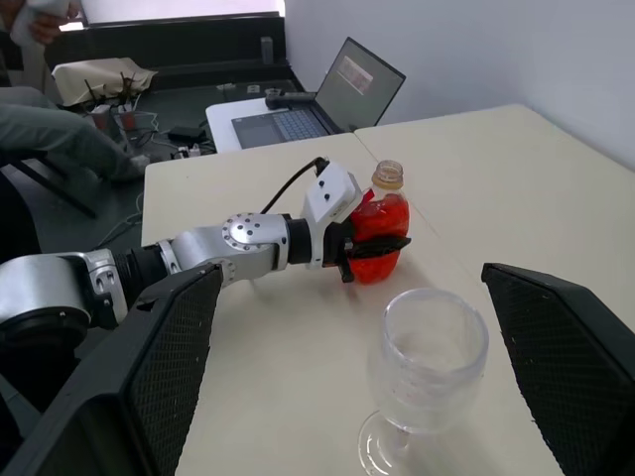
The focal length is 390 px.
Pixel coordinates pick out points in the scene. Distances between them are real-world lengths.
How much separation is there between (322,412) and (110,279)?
0.22 meters

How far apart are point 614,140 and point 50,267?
83.1 cm

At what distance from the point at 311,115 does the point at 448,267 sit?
2.444ft

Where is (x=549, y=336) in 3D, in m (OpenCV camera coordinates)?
(0.047, 0.020, 0.077)

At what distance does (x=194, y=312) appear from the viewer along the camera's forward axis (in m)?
0.08

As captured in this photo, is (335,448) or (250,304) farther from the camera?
(250,304)

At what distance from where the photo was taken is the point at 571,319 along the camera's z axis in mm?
71

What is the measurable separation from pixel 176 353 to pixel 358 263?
1.218 feet

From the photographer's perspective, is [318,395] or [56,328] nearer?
[56,328]

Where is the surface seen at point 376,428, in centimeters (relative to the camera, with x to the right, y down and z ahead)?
(5.9, 17.1, 34.9)

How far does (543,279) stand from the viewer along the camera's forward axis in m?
0.08

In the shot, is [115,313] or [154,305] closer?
[154,305]

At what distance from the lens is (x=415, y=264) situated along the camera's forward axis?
49.6cm

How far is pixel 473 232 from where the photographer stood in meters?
0.54

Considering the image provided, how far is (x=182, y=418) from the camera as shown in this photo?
7.5 cm

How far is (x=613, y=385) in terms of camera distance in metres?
0.06

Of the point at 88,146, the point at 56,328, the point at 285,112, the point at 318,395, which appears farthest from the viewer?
the point at 88,146

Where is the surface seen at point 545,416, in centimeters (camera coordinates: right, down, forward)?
(4.7, 3.6, 7.8)

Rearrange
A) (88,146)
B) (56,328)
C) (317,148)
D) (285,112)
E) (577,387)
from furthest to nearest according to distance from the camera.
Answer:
(88,146) → (285,112) → (317,148) → (56,328) → (577,387)

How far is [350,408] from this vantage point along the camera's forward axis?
14.34 inches

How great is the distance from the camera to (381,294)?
0.46 m

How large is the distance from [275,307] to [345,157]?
1.139 ft
